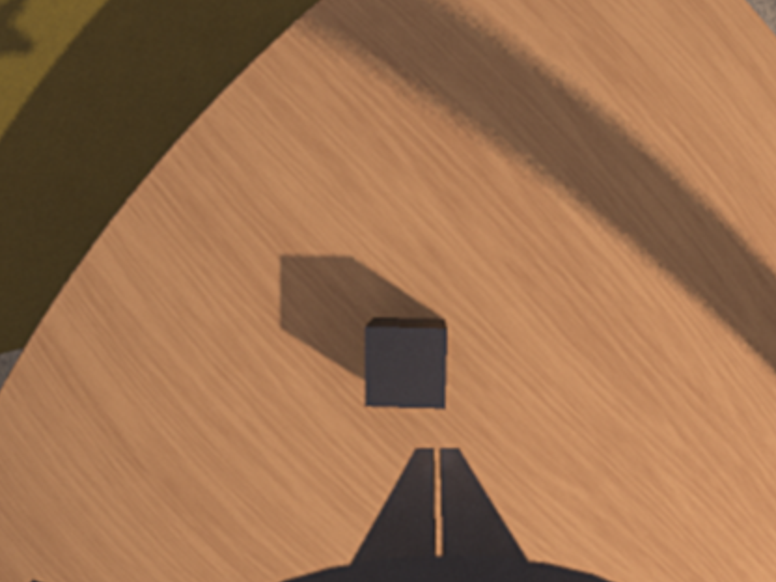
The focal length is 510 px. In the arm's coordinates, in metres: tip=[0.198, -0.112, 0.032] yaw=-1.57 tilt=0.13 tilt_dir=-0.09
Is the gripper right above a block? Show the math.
Block: at (405, 362)
Going straight down, the gripper lands at: (432, 367)
Offset right in the image ≈ -0.012 m
Offset up in the image ≈ 0.002 m
Image right, in the arm's axes = (cos(yaw), sin(yaw)) = (cos(-1.57), sin(-1.57)) = (0.001, -1.000)
Image up, in the arm's axes = (-sin(yaw), cos(yaw)) = (1.000, 0.001)
Move = offset right × image right + offset up × image up = -0.012 × (0.001, -1.000) + 0.002 × (1.000, 0.001) = (0.002, 0.012) m
Target = tip + move = (0.198, -0.112) + (0.002, 0.012) = (0.200, -0.100) m
Distance to move = √(0.002² + 0.012²) = 0.012 m
Lined up (within 0.02 m)? 0.012 < 0.02, so yes
